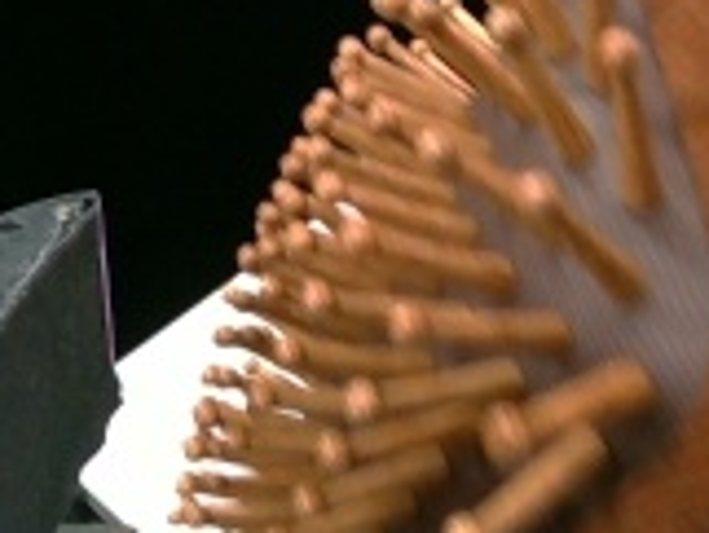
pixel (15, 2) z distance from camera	120.2 cm
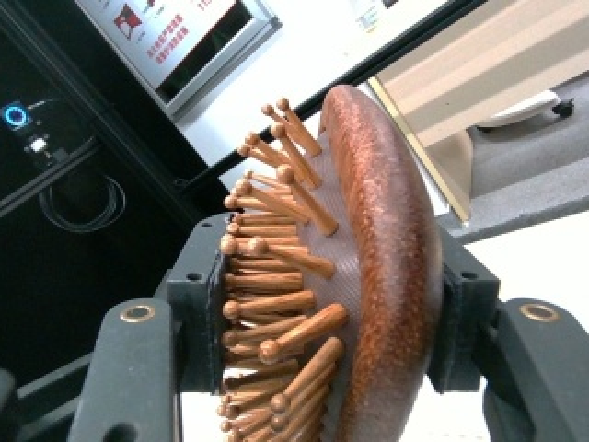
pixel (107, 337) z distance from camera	6.8 cm
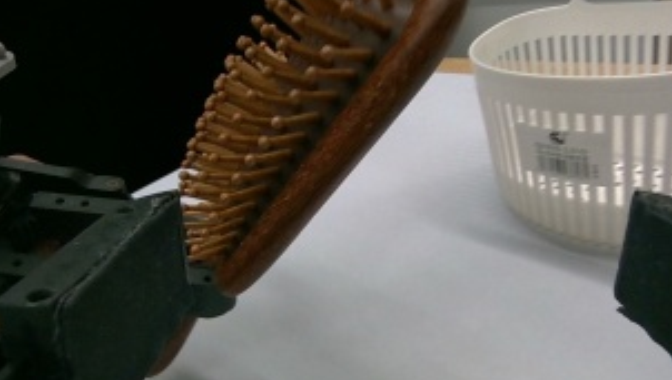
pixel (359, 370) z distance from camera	23.6 cm
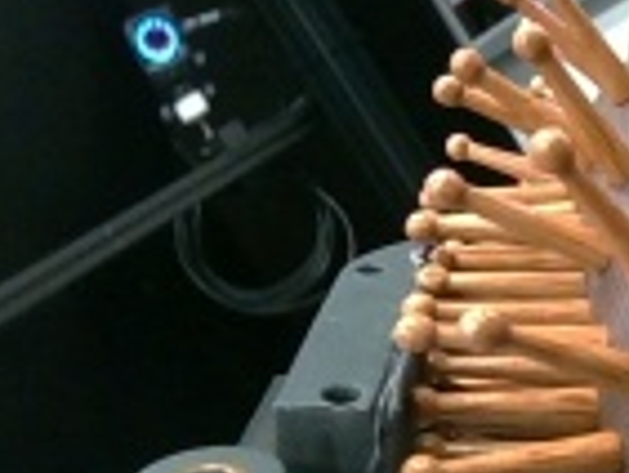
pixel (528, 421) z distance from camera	8.8 cm
